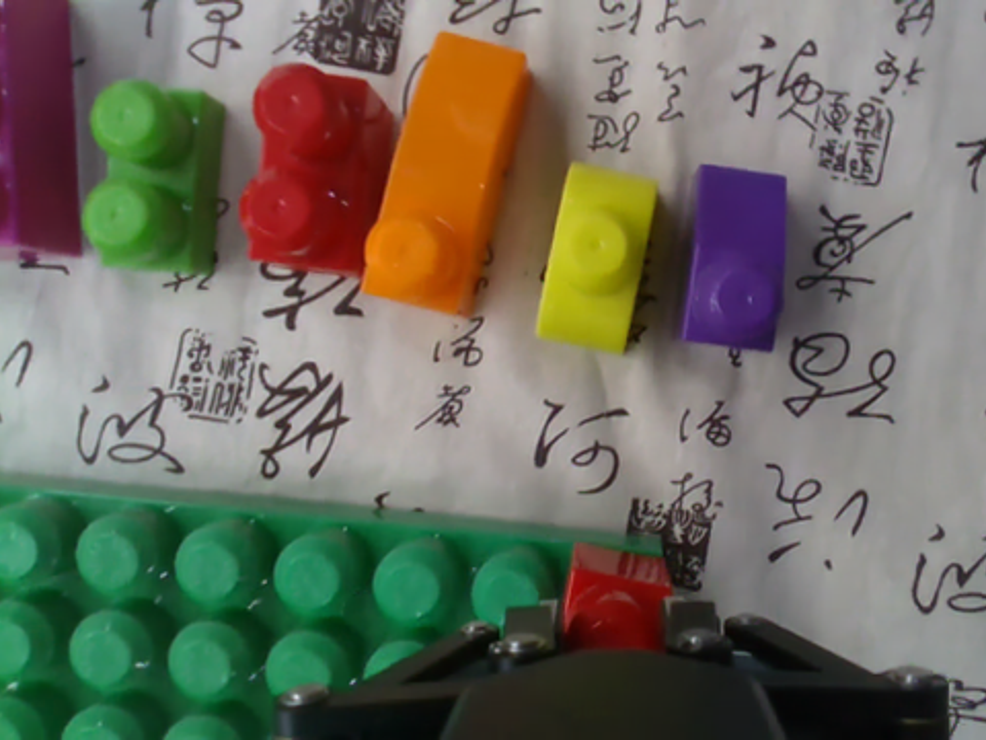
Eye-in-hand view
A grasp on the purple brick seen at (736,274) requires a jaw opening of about 30 millimeters.
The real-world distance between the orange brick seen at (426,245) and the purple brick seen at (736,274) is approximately 95 millimeters.
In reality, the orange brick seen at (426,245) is 36 millimeters wide.
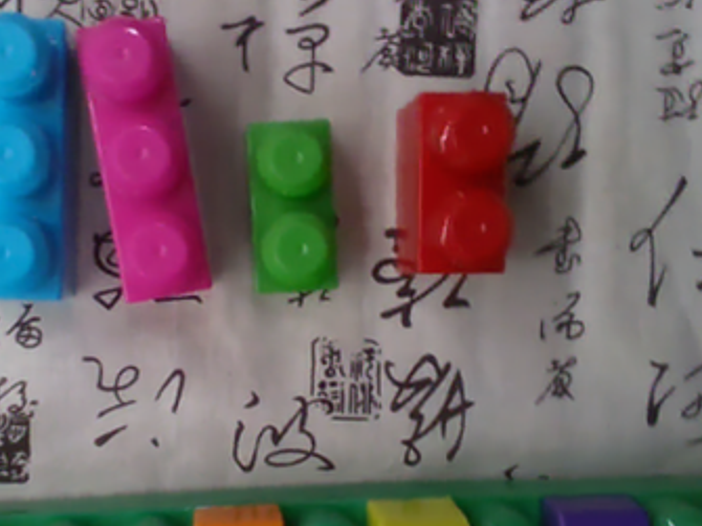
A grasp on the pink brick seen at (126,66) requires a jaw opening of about 28 millimeters.
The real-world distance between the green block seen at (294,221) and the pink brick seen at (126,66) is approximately 76 millimeters.
